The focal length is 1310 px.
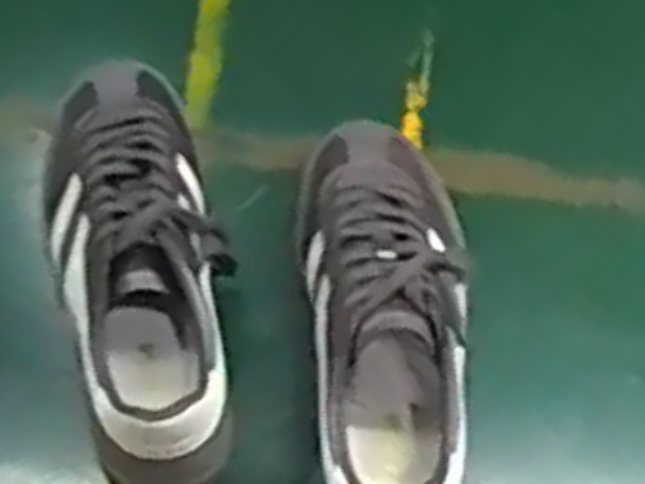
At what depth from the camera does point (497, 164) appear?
2.728ft

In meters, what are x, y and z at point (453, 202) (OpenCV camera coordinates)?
(0.078, -0.023, 0.792)

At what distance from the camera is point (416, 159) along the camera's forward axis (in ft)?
2.600

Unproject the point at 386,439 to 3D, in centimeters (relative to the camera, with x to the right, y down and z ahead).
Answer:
(3.5, 10.7, 70.7)

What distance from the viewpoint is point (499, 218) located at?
807 millimetres

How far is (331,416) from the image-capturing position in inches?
26.44

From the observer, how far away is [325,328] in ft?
2.311

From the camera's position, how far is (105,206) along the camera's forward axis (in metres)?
0.699

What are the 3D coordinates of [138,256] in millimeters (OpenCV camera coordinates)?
(-97, 8, 689)

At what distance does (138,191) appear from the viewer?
2.319 feet

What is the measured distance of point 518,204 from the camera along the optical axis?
0.819 m

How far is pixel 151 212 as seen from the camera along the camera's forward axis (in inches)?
27.39

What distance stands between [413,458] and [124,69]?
0.932ft
